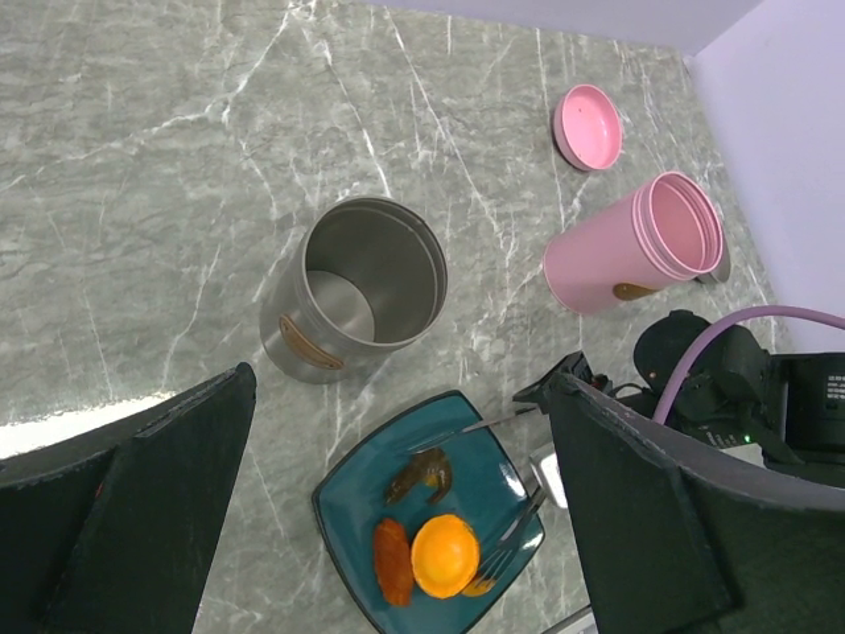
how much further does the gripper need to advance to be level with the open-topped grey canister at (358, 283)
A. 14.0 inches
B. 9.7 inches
B
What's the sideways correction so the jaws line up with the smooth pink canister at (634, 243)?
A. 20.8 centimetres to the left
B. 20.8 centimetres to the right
B
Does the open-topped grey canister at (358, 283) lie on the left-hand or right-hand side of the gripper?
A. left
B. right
A
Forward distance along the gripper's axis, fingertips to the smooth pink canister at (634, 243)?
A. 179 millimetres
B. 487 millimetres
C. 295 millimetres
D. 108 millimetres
C
